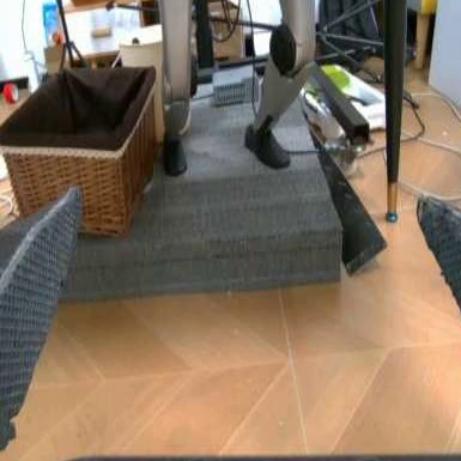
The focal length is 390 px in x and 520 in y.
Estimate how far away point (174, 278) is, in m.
0.968
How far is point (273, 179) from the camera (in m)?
1.099
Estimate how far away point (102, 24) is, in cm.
217.9
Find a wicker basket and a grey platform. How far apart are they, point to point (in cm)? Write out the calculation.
Wicker basket: at (113, 179), depth ≈ 93.7 cm
Grey platform: at (236, 224), depth ≈ 97.0 cm
Difference in the image plane ≈ 31.2 cm
Depth difference = 97.0 − 93.7 = 3.3 cm
Straight-line distance = √(difference in the image plane² + depth difference²) = √(31.2² + 3.3²) = 31.4 cm
